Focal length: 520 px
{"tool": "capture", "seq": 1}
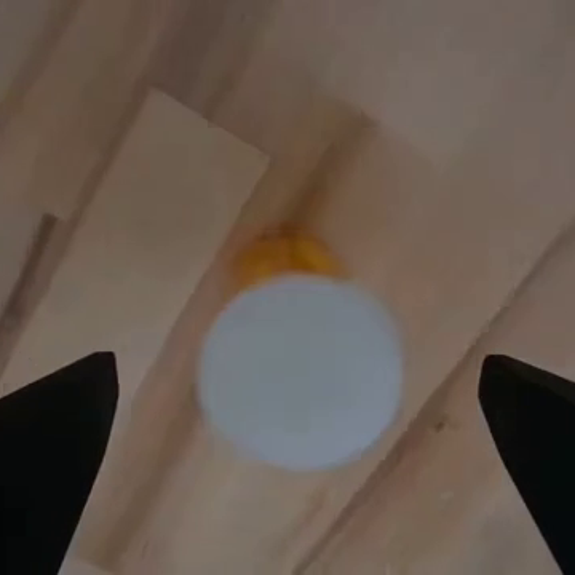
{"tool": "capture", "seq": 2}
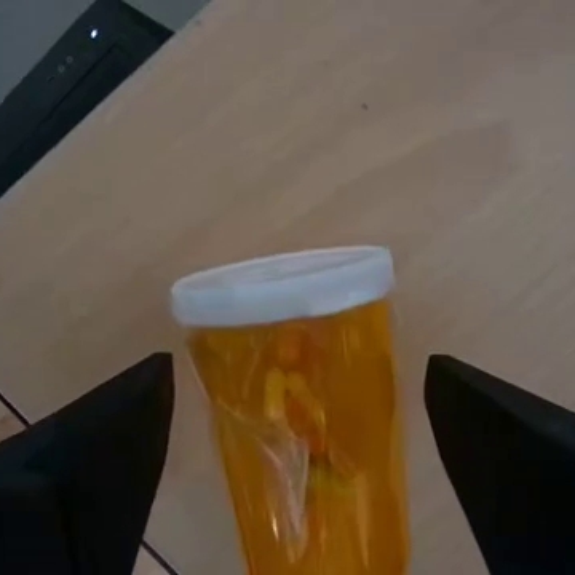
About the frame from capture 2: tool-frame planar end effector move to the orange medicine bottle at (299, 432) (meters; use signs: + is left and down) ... (+0.00, +0.01)
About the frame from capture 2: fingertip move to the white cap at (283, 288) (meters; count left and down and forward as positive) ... (+0.01, -0.02, +0.00)
